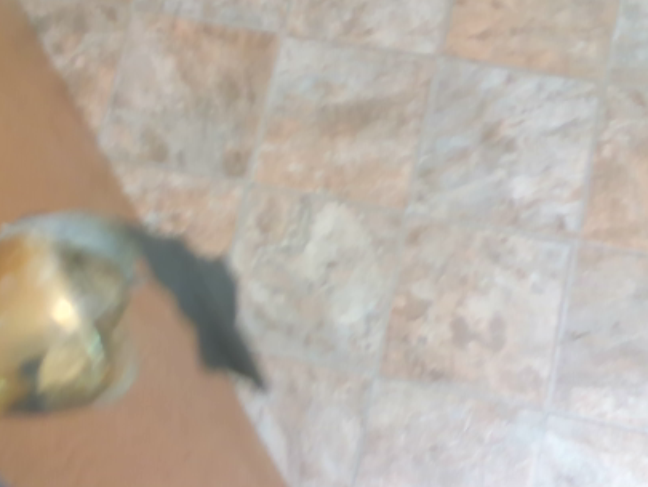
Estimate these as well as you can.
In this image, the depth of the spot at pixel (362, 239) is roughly 119.6 cm.
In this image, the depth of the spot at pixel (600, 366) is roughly 115.0 cm.
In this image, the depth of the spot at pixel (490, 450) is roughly 112.5 cm.
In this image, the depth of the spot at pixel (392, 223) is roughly 120.0 cm.
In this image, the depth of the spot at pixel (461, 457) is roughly 112.4 cm.
